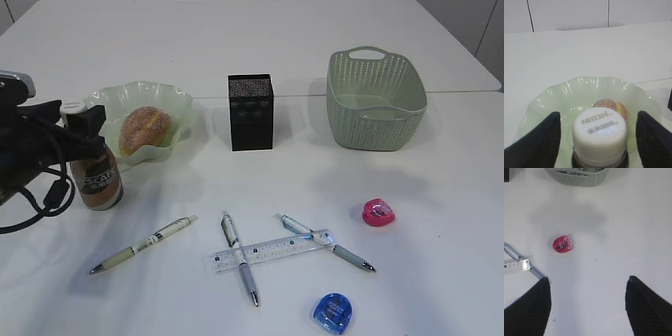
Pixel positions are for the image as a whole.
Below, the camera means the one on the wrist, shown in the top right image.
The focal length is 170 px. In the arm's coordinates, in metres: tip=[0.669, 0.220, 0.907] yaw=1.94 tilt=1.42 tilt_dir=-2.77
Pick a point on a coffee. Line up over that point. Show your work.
Coffee: at (599, 136)
Going straight down, the gripper lands at: (598, 123)
Gap right in the image ≈ 0.000 m
Gap up in the image ≈ -0.026 m
Image right, in the arm's axes = (cos(yaw), sin(yaw)) = (cos(1.94), sin(1.94)) = (-0.361, 0.933)
Image up, in the arm's axes = (-sin(yaw), cos(yaw)) = (-0.933, -0.361)
Move = gap right × image right + gap up × image up = 0.000 × (-0.361, 0.933) + (-0.026) × (-0.933, -0.361) = (0.024, 0.009) m
Target = tip + move = (0.669, 0.220) + (0.024, 0.009) = (0.693, 0.229) m
Length of the move = √(0.024² + 0.009²) = 0.026 m
Lined up to begin with (within 0.02 m)? 0.026 ≥ 0.02, so no
